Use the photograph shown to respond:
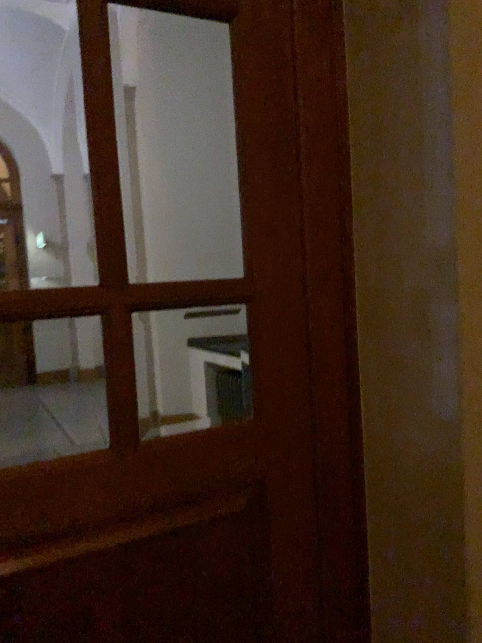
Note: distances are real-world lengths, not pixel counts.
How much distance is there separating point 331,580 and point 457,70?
1.32 metres

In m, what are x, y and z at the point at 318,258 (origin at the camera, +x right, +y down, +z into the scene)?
(0.21, -0.15, 1.44)

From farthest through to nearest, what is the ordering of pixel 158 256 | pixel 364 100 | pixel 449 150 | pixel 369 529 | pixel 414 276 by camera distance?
pixel 158 256, pixel 369 529, pixel 364 100, pixel 414 276, pixel 449 150

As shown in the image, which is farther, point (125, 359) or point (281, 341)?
point (281, 341)

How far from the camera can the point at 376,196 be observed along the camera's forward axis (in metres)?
1.36

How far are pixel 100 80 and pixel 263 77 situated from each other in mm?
416

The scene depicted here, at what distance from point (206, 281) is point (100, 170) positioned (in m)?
0.35

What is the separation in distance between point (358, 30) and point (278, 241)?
1.87 ft

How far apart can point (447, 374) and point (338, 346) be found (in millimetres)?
323

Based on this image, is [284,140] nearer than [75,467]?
No

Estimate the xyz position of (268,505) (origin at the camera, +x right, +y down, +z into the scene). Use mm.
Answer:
(76, 504, 1413)

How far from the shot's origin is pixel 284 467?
1.42 m

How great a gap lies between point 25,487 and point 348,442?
0.84 m

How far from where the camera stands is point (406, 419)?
133 centimetres

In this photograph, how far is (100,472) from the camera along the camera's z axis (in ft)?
3.96

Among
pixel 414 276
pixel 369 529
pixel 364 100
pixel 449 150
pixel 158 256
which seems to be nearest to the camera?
pixel 449 150

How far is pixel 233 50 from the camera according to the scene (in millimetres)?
1351

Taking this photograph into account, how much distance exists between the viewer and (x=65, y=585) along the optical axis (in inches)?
46.7

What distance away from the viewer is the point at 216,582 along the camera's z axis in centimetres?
135

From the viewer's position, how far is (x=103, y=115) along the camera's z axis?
46.8 inches

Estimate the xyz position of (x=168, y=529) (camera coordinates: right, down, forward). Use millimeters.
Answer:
(-174, 521, 1292)

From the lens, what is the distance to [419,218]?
1.24 m
